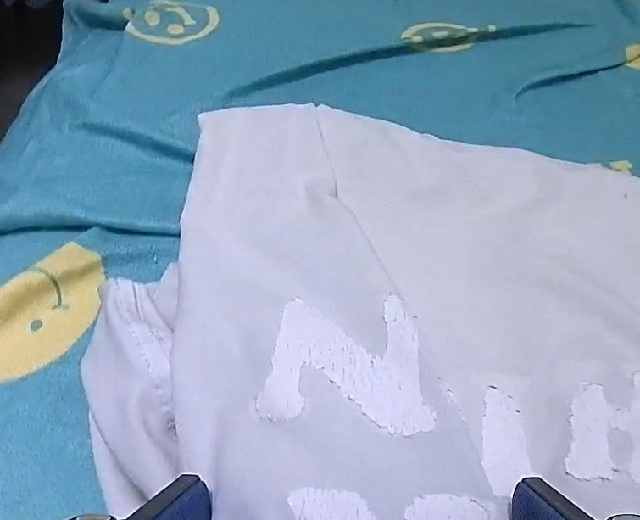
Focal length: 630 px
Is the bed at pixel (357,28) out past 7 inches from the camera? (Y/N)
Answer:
Y
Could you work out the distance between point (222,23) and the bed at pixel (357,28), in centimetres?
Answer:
About 9.6 centimetres.
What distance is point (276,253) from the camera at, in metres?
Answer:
0.205 metres or so.
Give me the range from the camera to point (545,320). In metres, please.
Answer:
I'd estimate 0.208 metres.
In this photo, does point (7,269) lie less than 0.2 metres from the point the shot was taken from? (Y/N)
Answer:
N
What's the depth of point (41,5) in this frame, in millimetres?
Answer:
That's 940 millimetres.
